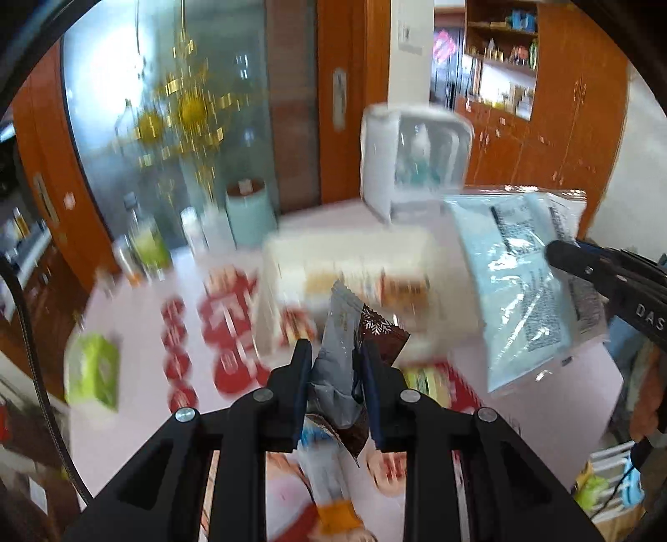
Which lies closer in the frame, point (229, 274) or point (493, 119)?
point (229, 274)

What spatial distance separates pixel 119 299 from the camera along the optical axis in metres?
0.463

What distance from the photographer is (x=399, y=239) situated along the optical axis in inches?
19.21

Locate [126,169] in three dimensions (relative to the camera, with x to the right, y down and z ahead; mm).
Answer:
(-478, -262, 409)

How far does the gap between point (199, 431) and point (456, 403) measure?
36.9cm

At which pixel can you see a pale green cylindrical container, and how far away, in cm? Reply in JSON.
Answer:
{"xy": [250, 213], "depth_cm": 51.6}

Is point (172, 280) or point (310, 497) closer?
point (310, 497)

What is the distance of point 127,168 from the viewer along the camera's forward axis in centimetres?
41.0

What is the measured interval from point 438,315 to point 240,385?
34.3 centimetres

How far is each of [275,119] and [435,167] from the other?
409 millimetres

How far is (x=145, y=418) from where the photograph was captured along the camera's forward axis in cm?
28.7

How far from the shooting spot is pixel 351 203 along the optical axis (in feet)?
2.371

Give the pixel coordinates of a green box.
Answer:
(92,375)

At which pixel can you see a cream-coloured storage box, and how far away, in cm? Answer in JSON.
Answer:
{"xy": [346, 271], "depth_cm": 51.3}

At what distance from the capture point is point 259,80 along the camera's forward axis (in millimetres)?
429

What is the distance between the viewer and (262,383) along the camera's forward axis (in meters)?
0.353

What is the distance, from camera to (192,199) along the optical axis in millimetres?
547

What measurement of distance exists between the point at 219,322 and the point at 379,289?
0.290m

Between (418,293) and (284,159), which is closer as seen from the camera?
(418,293)

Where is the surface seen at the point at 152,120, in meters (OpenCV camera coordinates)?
(-0.391, -0.354, 0.372)

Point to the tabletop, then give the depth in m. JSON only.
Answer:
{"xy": [138, 438], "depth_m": 0.261}
